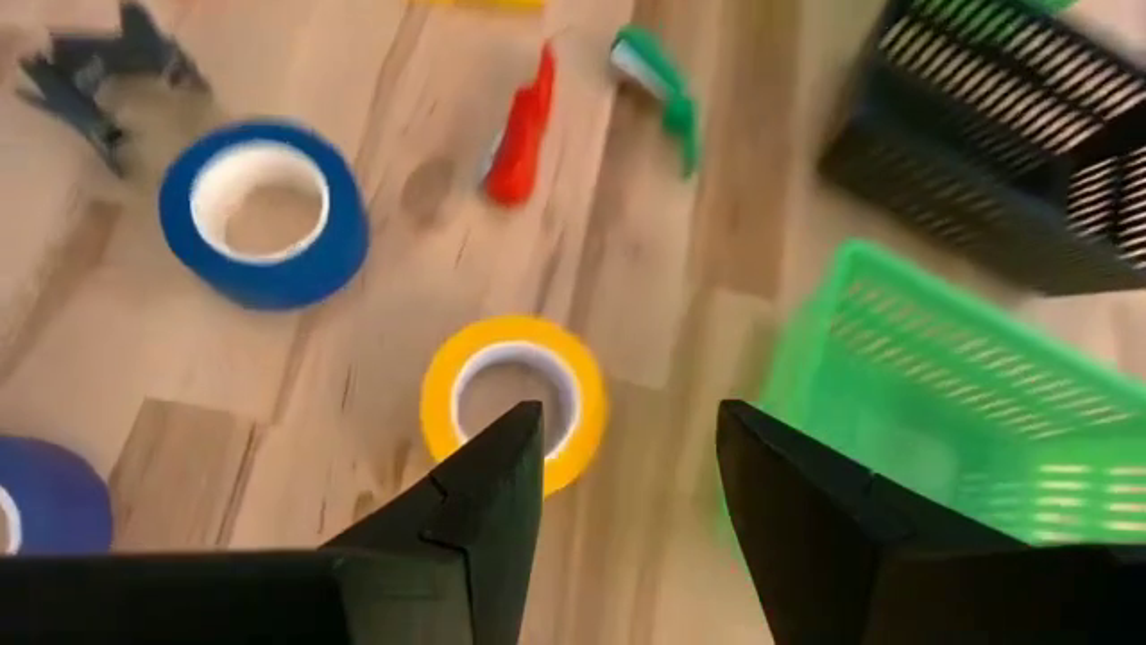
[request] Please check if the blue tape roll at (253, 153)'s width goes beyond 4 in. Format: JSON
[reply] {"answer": false}
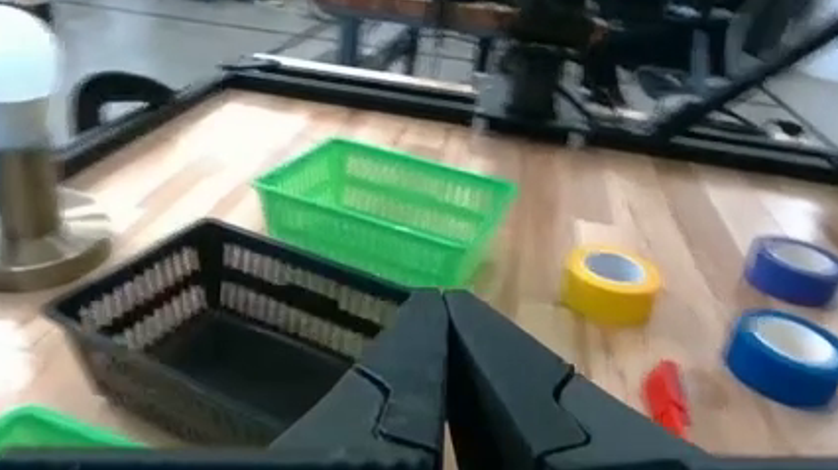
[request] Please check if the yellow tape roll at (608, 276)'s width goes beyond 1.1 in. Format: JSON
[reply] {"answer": true}
